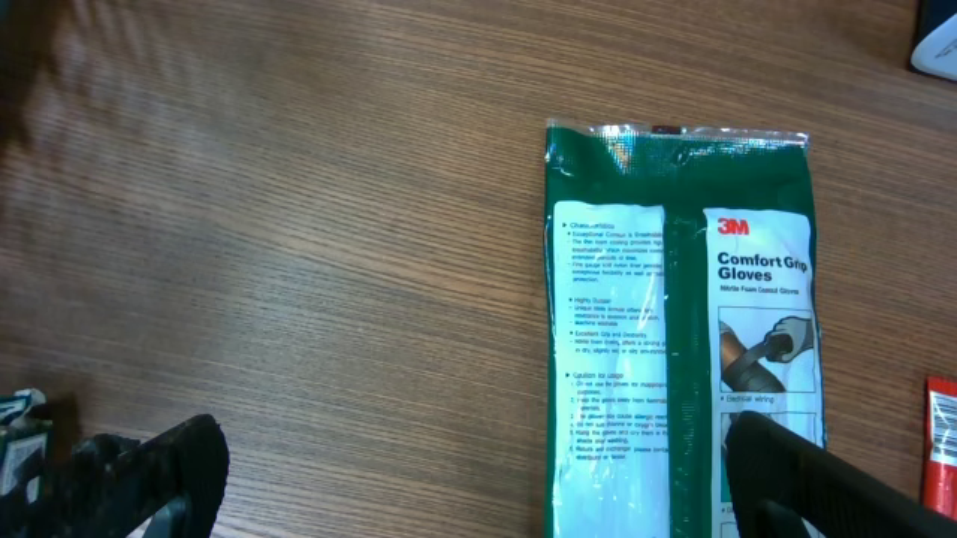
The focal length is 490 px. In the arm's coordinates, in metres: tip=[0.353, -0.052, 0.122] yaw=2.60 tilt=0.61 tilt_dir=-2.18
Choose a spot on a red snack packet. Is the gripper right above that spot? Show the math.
Red snack packet: at (935, 487)
Where the gripper would land: (463, 384)
Gap right in the picture: about 0.224 m
Gap up in the picture: about -0.047 m
Picture right, in the arm's axes = (cos(yaw), sin(yaw)) = (cos(2.60), sin(2.60)) = (-0.857, 0.516)
Picture up, in the arm's axes = (-sin(yaw), cos(yaw)) = (-0.516, -0.857)
Move = gap right * picture right + gap up * picture up = 0.224 * (-0.857, 0.516) + (-0.047) * (-0.516, -0.857) = (-0.168, 0.156) m
New position = tip + move = (0.353, -0.052) + (-0.168, 0.156) = (0.185, 0.104) m
Length of the move = sqrt((-0.168)^2 + 0.156^2) = 0.229 m
Lined up (within 0.02 m)? 0.229 >= 0.02, so no
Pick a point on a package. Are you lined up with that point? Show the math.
Package: at (679, 202)
Where the gripper would land: (463, 384)
Gap right in the picture: about 0.104 m
Gap up in the picture: about 0.087 m
Picture right, in the arm's axes = (cos(yaw), sin(yaw)) = (cos(2.60), sin(2.60)) = (-0.857, 0.516)
Picture up, in the arm's axes = (-sin(yaw), cos(yaw)) = (-0.516, -0.857)
Move = gap right * picture right + gap up * picture up = 0.104 * (-0.857, 0.516) + 0.087 * (-0.516, -0.857) = (-0.134, -0.021) m
New position = tip + move = (0.353, -0.052) + (-0.134, -0.021) = (0.219, -0.073) m
Length of the move = sqrt((-0.134)^2 + (-0.021)^2) = 0.136 m
Lined up (within 0.02 m)? 0.136 >= 0.02, so no
